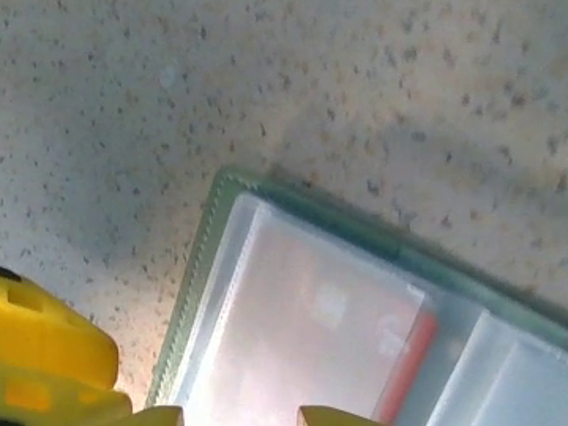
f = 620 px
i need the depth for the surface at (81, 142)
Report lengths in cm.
Its depth is about 22.7 centimeters.
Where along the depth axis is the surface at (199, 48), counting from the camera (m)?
Around 0.195 meters.
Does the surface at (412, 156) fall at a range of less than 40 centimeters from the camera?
yes
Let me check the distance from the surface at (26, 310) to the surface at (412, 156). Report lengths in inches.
approx 4.2 inches
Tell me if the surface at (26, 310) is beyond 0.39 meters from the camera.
no
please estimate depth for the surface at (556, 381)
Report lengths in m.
Close to 0.136 meters.
